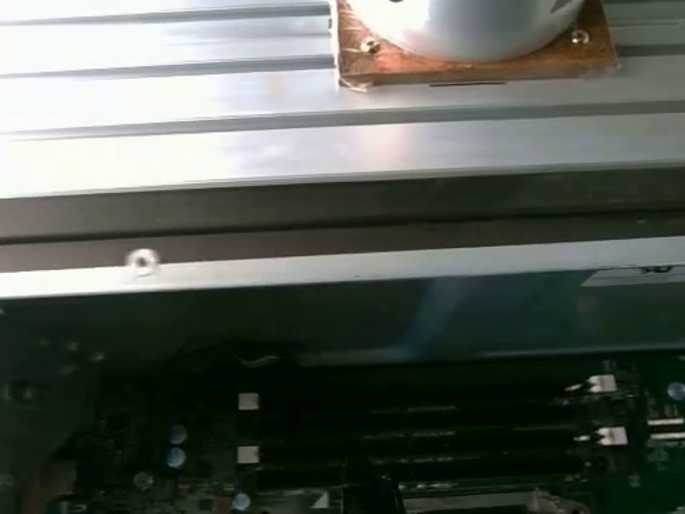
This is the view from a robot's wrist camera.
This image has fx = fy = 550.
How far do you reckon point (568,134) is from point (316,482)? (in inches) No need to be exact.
9

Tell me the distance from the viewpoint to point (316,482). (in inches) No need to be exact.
9

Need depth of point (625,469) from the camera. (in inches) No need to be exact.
9

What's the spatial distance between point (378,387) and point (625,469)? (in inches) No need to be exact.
4

